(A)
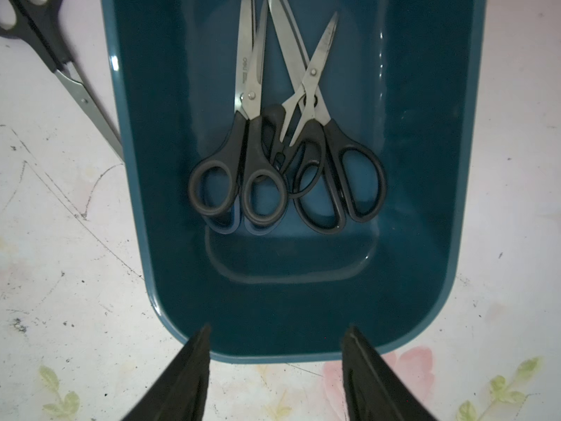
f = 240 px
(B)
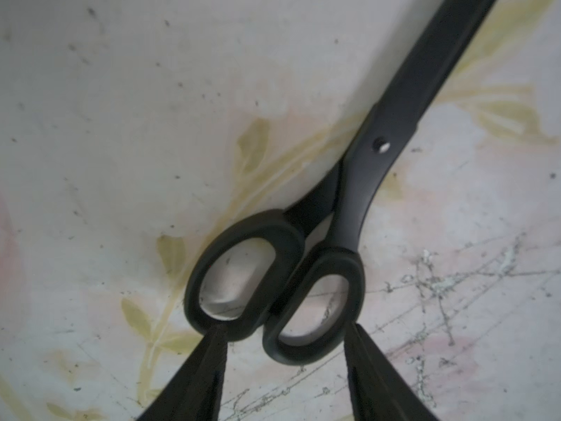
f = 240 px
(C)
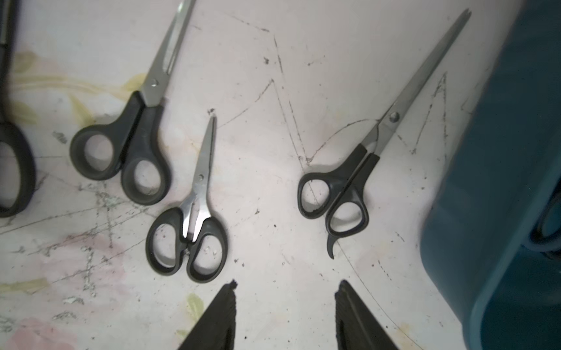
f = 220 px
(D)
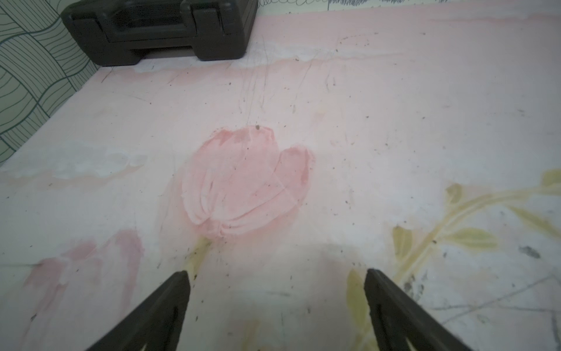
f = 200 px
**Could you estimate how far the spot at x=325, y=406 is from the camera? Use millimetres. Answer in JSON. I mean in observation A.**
{"answer_mm": 225}

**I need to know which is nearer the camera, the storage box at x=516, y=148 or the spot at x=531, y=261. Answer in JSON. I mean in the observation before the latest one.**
{"answer": "storage box at x=516, y=148"}

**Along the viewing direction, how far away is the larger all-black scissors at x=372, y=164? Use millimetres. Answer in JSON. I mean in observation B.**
{"answer_mm": 77}

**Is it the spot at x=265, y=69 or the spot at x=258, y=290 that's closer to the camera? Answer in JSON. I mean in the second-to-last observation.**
{"answer": "spot at x=265, y=69"}

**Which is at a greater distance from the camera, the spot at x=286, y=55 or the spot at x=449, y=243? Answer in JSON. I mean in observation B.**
{"answer": "spot at x=449, y=243"}

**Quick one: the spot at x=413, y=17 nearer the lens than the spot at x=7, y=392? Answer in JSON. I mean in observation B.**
{"answer": true}

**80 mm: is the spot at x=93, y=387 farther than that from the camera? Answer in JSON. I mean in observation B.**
{"answer": true}

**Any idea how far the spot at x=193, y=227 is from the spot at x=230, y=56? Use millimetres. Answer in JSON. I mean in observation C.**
{"answer_mm": 114}

